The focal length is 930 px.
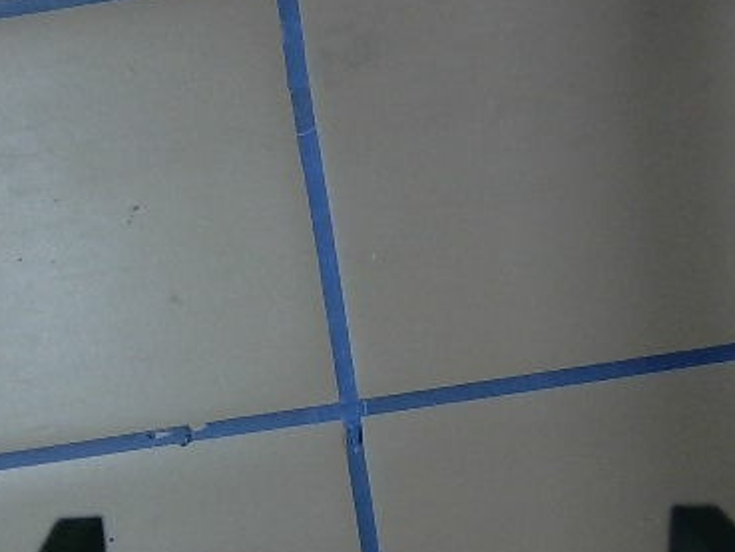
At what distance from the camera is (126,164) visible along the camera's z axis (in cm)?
46.7

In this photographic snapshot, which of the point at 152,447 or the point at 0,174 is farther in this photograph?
the point at 152,447

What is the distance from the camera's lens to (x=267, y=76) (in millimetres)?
457

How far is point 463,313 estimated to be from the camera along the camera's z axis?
1.669 ft

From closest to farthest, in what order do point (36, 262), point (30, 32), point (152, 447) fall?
point (30, 32), point (36, 262), point (152, 447)

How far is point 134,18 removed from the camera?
44.3cm

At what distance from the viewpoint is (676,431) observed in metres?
0.542

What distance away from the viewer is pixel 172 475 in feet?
1.733

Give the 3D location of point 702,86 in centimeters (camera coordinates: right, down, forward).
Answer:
(17.0, -9.7, 47.6)

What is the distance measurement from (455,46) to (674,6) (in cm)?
11.0

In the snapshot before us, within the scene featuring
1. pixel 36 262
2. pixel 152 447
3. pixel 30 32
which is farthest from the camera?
pixel 152 447

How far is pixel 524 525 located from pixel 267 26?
320 millimetres

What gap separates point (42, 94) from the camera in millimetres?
452

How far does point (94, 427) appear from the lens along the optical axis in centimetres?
51.5

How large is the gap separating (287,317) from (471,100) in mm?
151

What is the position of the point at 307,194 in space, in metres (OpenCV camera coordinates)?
(-0.031, -0.043, 0.480)

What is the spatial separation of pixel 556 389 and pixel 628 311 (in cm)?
5.8

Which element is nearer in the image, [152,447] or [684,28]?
[684,28]

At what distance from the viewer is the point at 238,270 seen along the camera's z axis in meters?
0.491

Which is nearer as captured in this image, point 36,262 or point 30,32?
point 30,32

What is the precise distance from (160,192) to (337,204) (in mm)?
92

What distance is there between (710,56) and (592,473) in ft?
0.787

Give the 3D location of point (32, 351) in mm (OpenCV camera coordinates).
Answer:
(-182, 41, 497)
